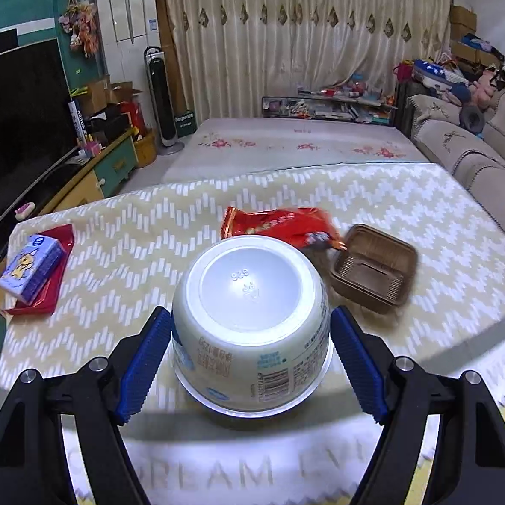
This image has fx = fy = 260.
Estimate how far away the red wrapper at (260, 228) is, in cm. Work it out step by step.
Physical size ~ 10.3 cm
Opposite edges: (220, 228), (335, 228)
Size in pixels = 335 - 220 = 115 px
Depth = focal length * physical size / size in pixels = 260 * 10.3 / 115 = 23.3 cm
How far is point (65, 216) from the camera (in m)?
0.258
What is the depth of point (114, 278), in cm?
22.0
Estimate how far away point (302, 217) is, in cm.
22.4
